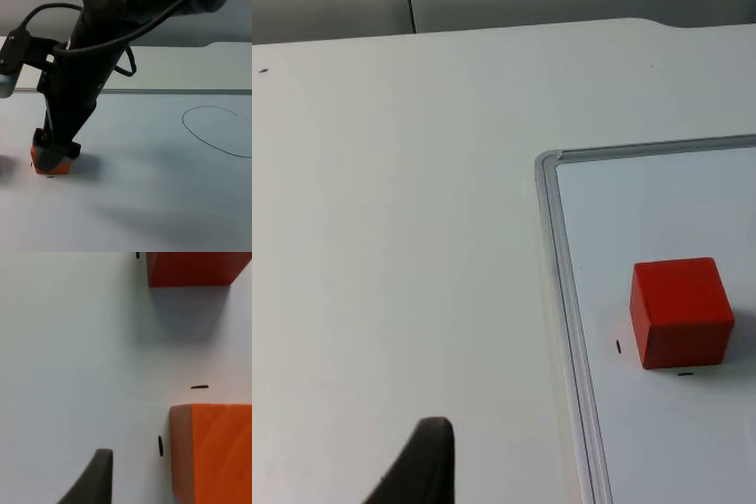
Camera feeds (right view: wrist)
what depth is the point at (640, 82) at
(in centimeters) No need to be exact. 67 cm.
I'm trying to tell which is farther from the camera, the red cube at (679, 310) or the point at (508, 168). The point at (508, 168).
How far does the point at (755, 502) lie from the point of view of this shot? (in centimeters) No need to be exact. 38 cm.
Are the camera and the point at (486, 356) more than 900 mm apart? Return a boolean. False
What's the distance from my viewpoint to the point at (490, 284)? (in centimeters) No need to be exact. 51 cm.
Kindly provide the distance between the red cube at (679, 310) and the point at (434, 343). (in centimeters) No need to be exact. 17 cm.
